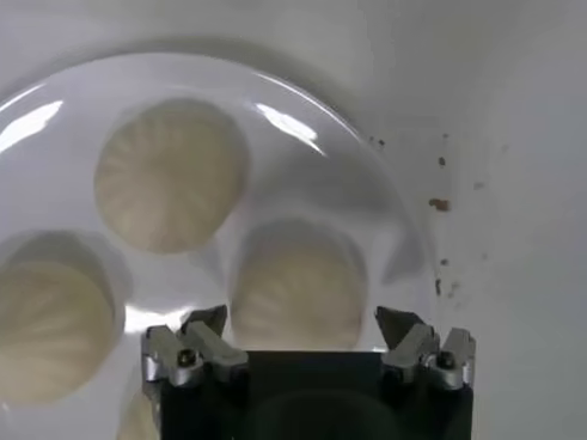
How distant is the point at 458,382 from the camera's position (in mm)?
146

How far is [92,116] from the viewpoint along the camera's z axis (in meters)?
0.216

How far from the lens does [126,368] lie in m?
0.238

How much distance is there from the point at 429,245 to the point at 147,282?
0.600 ft

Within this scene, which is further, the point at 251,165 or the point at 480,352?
the point at 480,352

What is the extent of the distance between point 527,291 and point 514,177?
3.08 inches

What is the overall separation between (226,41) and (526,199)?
0.738ft

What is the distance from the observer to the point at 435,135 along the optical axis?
0.858 ft

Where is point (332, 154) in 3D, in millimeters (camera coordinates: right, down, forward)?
(24, -39, 237)

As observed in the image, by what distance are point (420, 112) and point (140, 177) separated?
182 mm

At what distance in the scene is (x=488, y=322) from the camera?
0.876ft

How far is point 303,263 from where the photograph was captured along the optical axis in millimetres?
251

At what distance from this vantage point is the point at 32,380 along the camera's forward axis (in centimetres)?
21.2

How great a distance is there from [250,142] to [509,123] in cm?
17.7

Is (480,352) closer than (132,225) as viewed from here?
No

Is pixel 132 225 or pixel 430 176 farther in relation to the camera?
pixel 430 176

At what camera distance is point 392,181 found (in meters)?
0.252

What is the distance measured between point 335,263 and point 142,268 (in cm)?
11.8

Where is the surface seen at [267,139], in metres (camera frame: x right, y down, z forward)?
(-0.016, -0.048, 0.231)

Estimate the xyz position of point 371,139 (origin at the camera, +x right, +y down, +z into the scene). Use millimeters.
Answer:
(50, -52, 257)

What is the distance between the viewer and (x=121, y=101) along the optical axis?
21.6 cm
